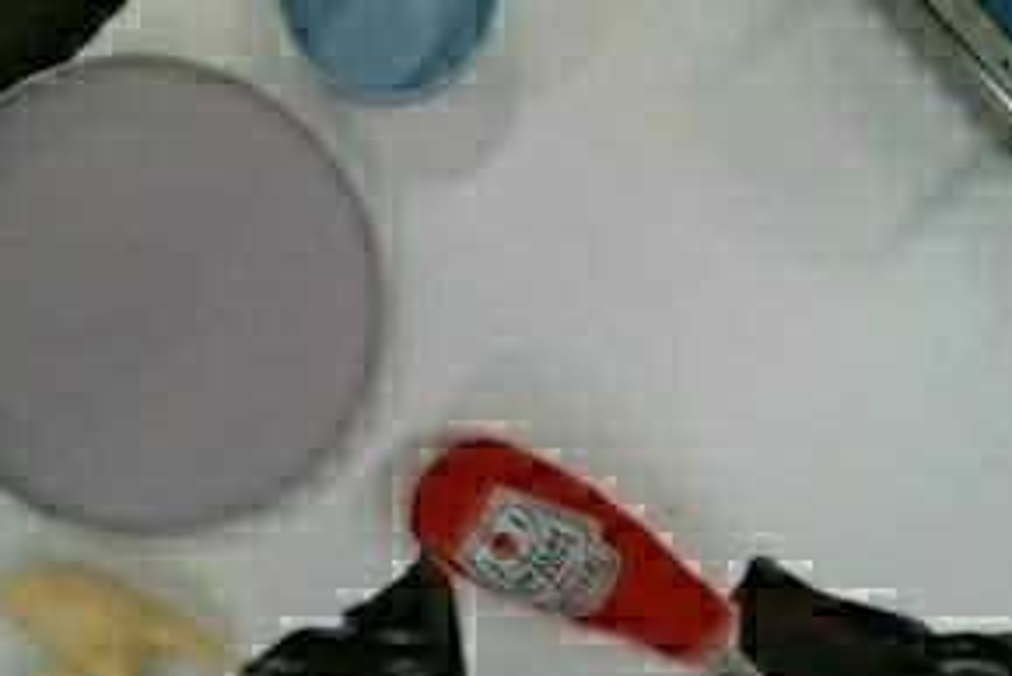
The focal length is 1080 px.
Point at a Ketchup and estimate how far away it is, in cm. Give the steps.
Location: (572, 562)
Opposite edges: (547, 613), (605, 497)
Size in the image = sqrt((605 - 547)^2 + (613 - 497)^2) = 130 px
True size: about 6.6 cm
Distance = focal length * true size / size in the image = 1080 * 6.6 / 130 = 54.8 cm
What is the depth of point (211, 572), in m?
0.575
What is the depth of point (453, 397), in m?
0.581
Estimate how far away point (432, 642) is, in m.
0.130
